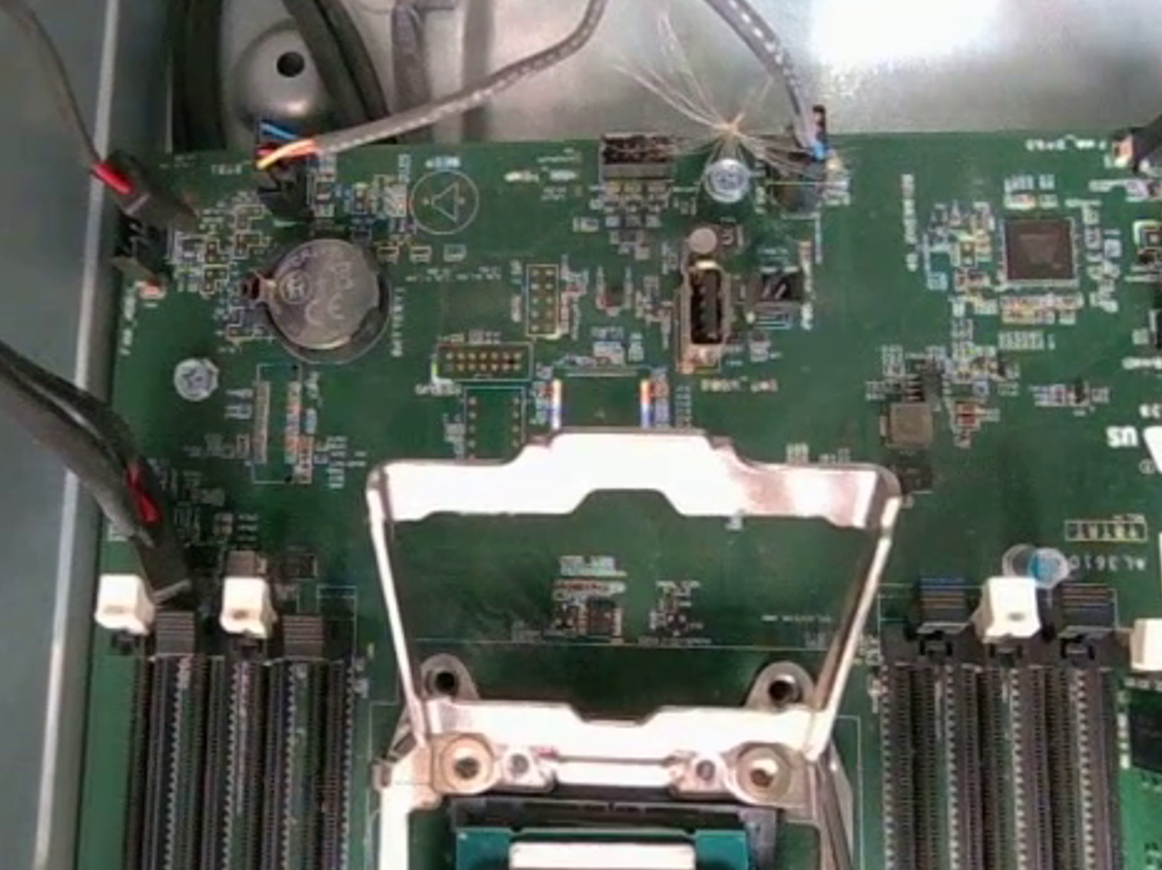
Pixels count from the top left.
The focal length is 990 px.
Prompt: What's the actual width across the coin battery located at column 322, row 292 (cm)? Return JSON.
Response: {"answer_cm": 2.1}

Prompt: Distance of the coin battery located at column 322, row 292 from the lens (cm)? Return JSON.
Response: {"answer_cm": 17.3}

